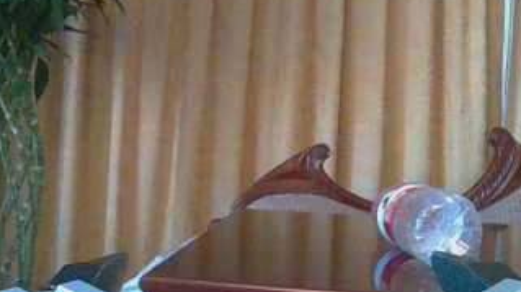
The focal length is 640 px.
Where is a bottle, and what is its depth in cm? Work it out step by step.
Location: (422, 221)
Edge pixels: (378, 223), (480, 223)
Apparent size = 480 - 378 = 102 px
Physical size ~ 9.3 cm
Depth = focal length * physical size / apparent size = 640 * 9.3 / 102 = 58.4 cm
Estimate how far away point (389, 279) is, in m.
0.498
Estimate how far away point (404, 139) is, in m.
2.533
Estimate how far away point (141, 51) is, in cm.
264.8
